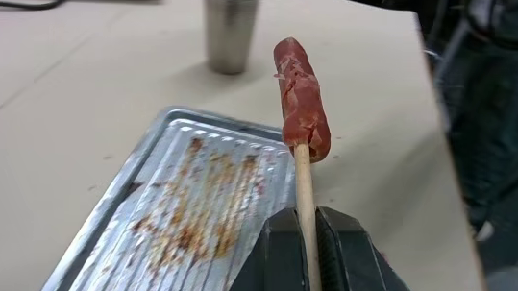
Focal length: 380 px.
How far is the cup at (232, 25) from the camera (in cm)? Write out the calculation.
Real span ≈ 5.0 cm
Opposite edges: (206, 25), (253, 25)
Span in the image = 253 - 206 = 47 px
Distance = focal length * real span / span in the image = 380 * 5.0 / 47 = 40.4 cm
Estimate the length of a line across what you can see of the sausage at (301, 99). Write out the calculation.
Real span ≈ 1.6 cm
Opposite edges: (281, 102), (320, 97)
Span in the image = sqrt((320 - 281)^2 + (102 - 97)^2) = 39 px
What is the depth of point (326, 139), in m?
0.13
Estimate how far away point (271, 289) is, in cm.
6.4
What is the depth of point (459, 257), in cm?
27.1
